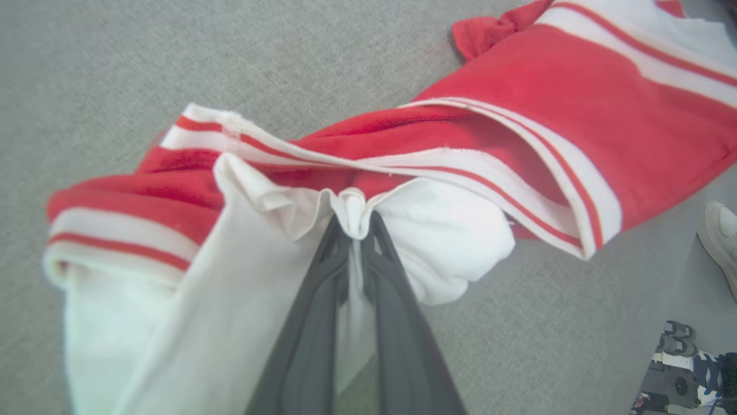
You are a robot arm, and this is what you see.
Between the spot at (62,252) and the spot at (585,23), what's closest to the camera?
the spot at (62,252)
between the spot at (563,37) and the spot at (57,342) which is further from camera
the spot at (563,37)
depth check: the spot at (595,238) vs the spot at (269,102), which is farther
the spot at (269,102)
What distance separates the spot at (57,342) from the spot at (269,102) (meters)?
0.135 metres
How much distance separates the camera from the spot at (430,157) (meters)?
0.113 metres
